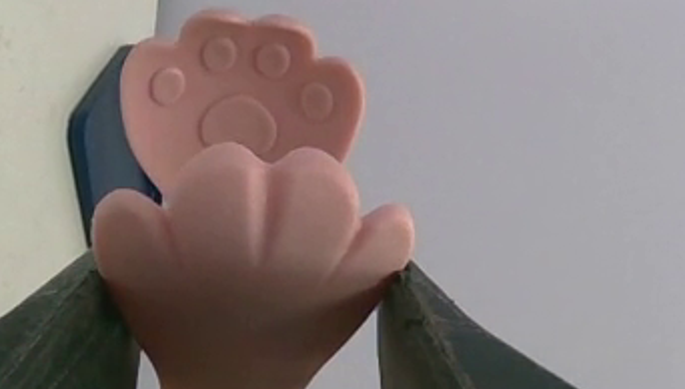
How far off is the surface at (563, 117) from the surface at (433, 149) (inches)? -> 5.4 inches
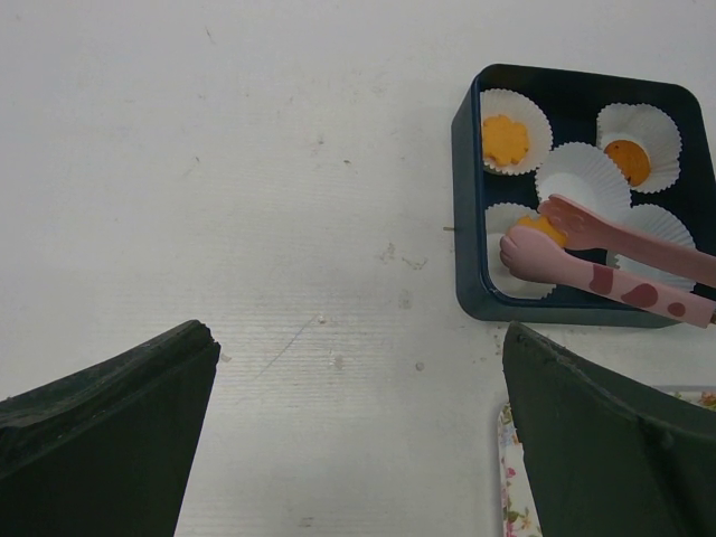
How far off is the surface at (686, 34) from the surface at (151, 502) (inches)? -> 23.1 inches
